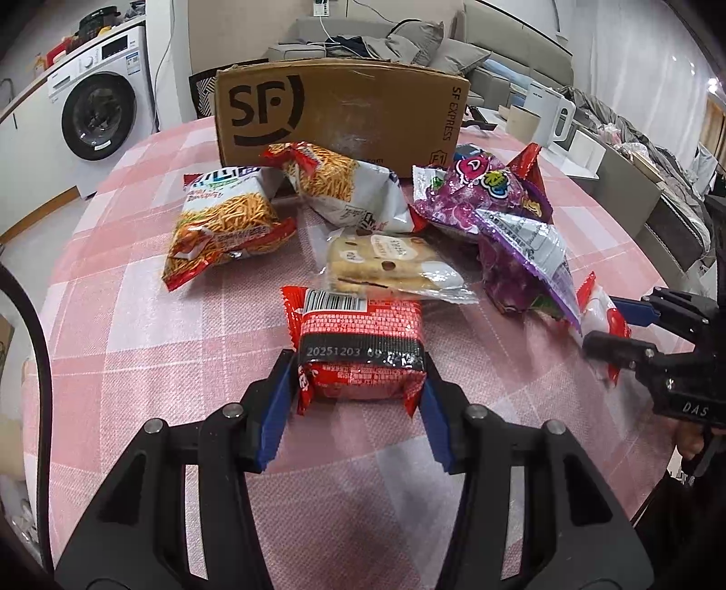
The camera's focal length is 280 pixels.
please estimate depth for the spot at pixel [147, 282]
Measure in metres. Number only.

0.212

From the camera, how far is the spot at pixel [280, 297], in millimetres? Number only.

213

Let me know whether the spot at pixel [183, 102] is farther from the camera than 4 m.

no

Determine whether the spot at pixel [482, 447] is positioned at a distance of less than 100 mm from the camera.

yes

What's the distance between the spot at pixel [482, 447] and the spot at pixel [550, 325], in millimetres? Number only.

207

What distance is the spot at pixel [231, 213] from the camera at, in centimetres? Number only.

19.0

